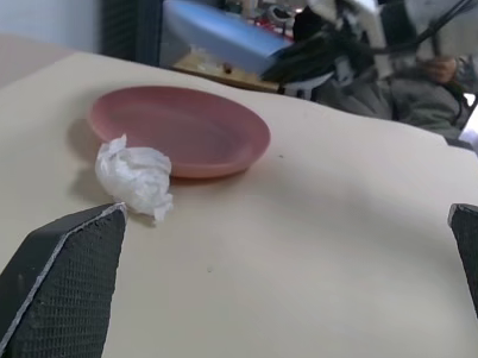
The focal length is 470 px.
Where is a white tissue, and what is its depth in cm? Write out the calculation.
Position in the image: (134, 175)
Edge pixels: (96, 158), (168, 191)
Apparent size = √((168 − 96)² + (191 − 158)²) = 79 px
Real size ≈ 6.3 cm
Distance from the camera = focal length × real size / apparent size = 470 × 6.3 / 79 = 37.5 cm
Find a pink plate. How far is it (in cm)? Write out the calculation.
Position in the image: (212, 137)
Edge pixels: (91, 114), (266, 149)
Apparent size = √((266 − 91)² + (149 − 114)²) = 178 px
Real size ≈ 18.0 cm
Distance from the camera = focal length × real size / apparent size = 470 × 18.0 / 178 = 47.5 cm
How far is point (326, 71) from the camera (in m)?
0.417
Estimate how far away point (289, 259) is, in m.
0.362
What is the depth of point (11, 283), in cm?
6.5
